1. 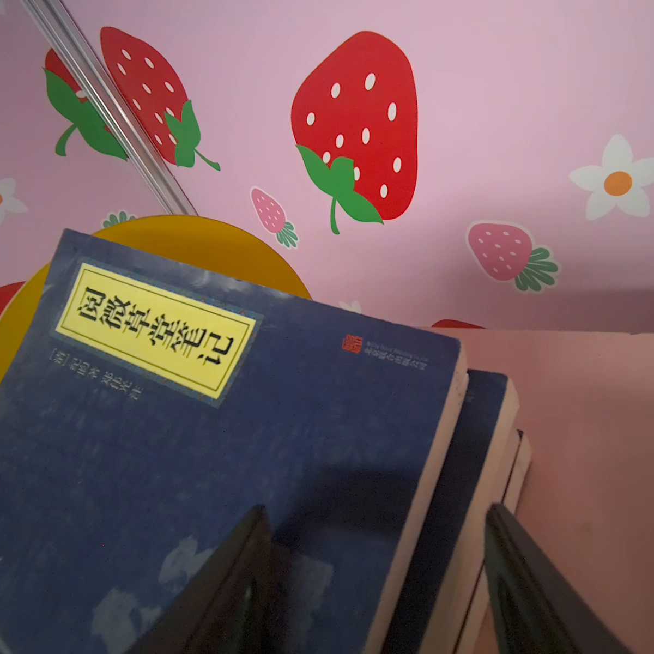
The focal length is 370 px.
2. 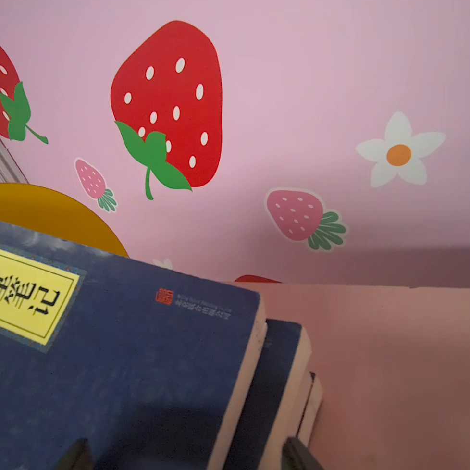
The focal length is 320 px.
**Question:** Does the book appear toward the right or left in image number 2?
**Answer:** left

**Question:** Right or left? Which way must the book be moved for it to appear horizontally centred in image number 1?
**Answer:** right

